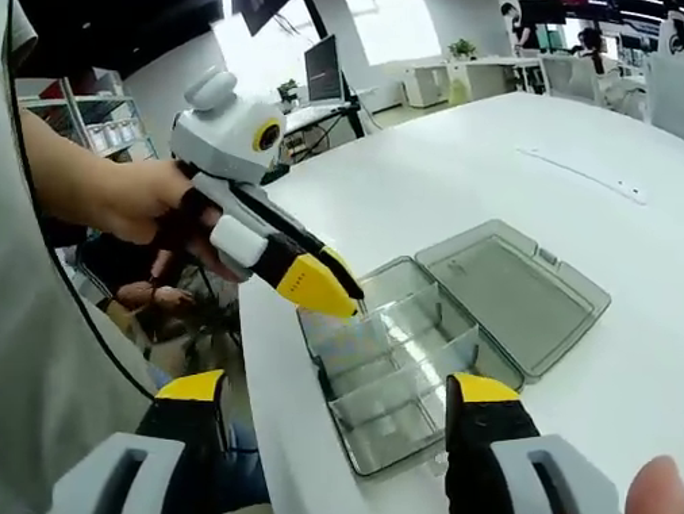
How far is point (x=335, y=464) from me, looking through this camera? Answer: 17.2 cm
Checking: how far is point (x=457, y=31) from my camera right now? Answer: 371.3 cm
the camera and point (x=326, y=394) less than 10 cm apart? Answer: no
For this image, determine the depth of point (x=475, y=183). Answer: 42.3 cm
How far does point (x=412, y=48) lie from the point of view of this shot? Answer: 385.3 cm
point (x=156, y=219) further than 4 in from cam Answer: yes
